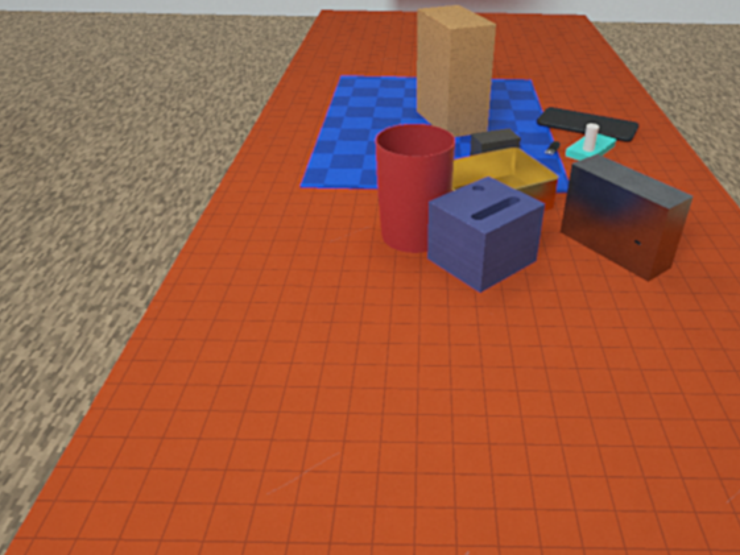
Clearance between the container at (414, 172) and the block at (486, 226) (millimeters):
6 mm
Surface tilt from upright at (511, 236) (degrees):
0°
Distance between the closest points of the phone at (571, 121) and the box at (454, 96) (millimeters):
91 mm
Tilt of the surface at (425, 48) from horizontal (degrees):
90°
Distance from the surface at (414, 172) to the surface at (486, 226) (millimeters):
98 mm
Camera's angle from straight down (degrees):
54°
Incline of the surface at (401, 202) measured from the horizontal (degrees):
88°
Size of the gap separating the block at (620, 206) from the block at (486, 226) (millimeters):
69 mm
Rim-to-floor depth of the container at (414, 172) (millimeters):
120 mm
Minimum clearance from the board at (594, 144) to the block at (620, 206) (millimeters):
171 mm
